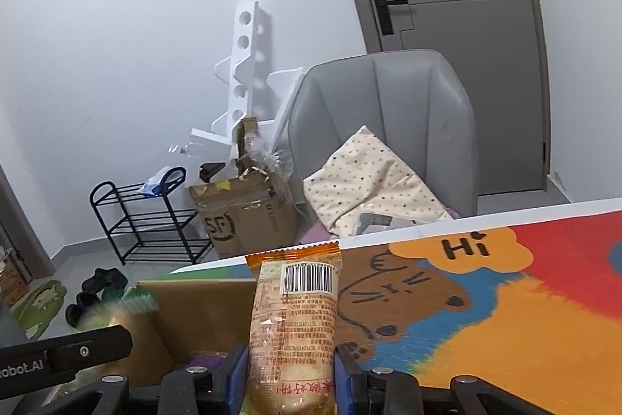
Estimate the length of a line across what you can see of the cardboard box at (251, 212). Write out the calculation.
True span ≈ 45.0 cm
Edges: (203, 225), (292, 202)
Span in the image = √((292 - 203)² + (225 - 202)²) = 92 px
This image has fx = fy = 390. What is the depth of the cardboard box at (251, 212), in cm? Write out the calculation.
Depth = focal length · true span / span in the image = 390 · 45.0 / 92 = 190.8 cm
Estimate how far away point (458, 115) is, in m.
0.802
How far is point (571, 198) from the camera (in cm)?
148.7
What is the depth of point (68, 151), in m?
2.107
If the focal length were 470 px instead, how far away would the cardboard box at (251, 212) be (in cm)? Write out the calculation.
Depth = focal length · true span / span in the image = 470 · 45.0 / 92 = 229.9 cm
